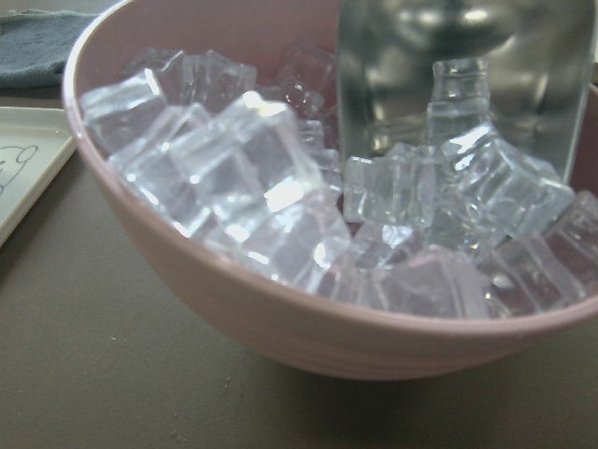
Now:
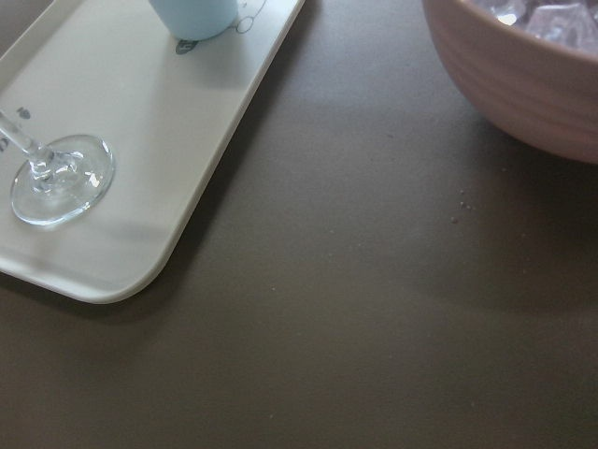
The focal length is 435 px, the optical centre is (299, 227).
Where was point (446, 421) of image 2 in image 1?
out of view
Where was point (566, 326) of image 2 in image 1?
out of view
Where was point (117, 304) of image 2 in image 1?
out of view
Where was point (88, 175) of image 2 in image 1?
out of view
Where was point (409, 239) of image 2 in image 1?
out of view
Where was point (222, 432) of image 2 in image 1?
out of view
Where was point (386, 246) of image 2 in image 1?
out of view
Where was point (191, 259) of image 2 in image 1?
out of view
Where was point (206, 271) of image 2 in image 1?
out of view
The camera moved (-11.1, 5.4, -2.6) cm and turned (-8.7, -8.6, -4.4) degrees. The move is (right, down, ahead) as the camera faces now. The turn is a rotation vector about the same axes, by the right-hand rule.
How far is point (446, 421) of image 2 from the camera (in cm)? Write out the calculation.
Match in image 1: out of view, so can't triangulate
Depth by eye ~ 17.9 cm
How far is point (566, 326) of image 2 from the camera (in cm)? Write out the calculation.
Match in image 1: out of view, so can't triangulate
Depth by eye ~ 18.9 cm
